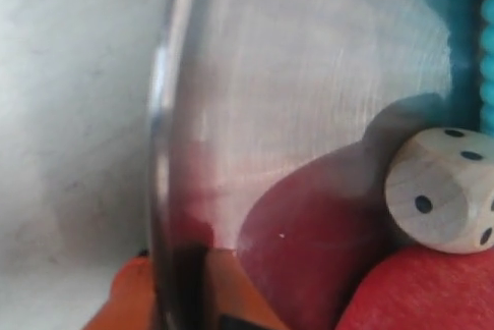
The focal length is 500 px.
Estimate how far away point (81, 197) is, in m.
0.114
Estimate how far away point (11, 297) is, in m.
0.112
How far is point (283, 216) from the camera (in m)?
0.142
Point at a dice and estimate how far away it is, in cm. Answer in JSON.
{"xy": [449, 189], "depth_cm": 14.1}
